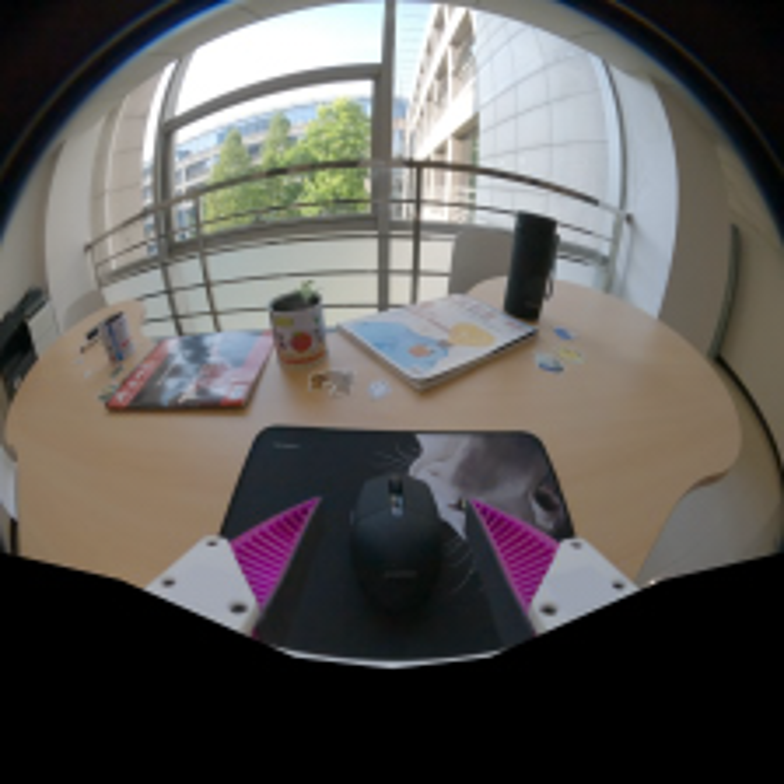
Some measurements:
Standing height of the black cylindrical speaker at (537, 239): 19.3 cm.
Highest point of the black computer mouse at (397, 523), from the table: 4.5 cm.
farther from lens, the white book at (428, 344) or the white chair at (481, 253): The white chair.
